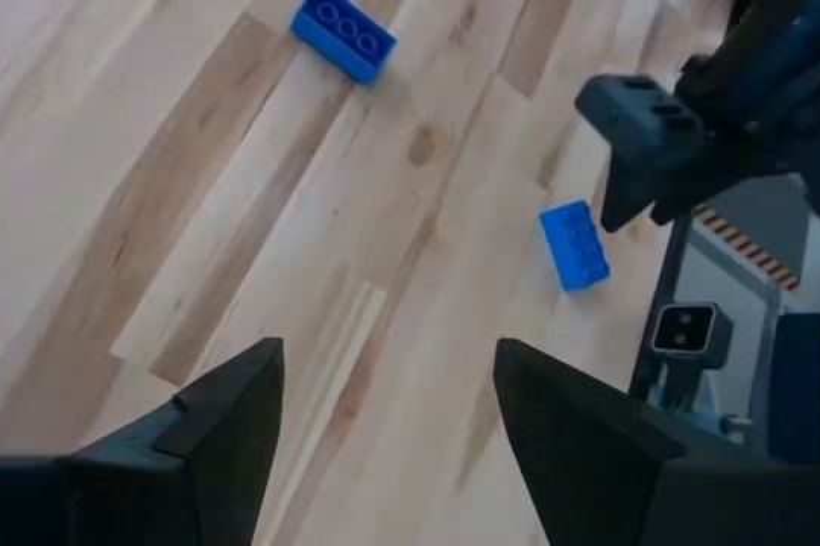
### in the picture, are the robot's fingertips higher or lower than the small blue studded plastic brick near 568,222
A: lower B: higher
A

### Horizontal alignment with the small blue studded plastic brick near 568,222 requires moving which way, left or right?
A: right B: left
A

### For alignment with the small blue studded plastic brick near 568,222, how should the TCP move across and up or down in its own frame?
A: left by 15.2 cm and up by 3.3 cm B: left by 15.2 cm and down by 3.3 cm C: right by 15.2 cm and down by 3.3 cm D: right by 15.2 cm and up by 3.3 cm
C

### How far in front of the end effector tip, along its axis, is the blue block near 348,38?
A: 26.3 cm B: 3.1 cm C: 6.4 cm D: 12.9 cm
A

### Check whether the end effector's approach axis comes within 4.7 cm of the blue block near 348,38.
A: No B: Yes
A

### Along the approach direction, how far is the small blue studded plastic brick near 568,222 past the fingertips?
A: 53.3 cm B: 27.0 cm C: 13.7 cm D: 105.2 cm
B

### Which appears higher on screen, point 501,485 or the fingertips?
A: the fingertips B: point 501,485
A

